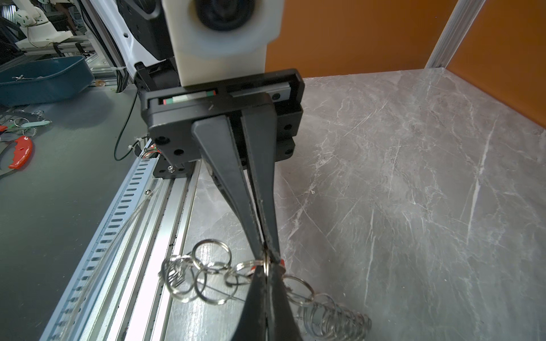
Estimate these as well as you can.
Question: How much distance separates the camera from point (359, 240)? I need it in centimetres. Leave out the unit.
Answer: 26

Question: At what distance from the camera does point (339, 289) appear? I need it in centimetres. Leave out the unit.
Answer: 22

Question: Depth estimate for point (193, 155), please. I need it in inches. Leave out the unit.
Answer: 5

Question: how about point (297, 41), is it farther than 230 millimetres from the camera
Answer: yep

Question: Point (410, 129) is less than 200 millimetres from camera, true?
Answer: nope

